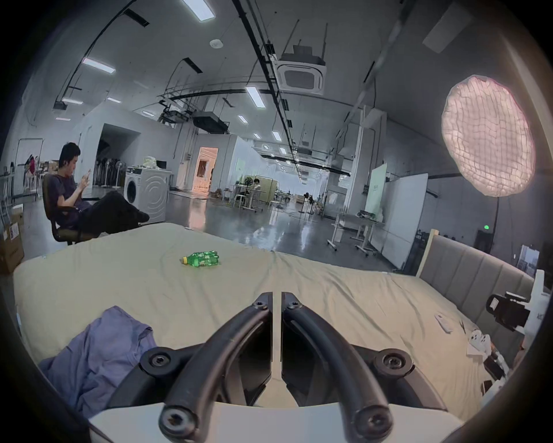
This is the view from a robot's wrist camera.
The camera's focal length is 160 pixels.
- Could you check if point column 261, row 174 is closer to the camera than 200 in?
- No
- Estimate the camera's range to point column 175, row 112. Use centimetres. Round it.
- About 501 cm
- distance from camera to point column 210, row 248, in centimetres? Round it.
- About 84 cm
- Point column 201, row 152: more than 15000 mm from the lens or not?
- No
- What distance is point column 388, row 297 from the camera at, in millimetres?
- About 625 mm
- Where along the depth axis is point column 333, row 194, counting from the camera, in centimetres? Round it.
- About 676 cm
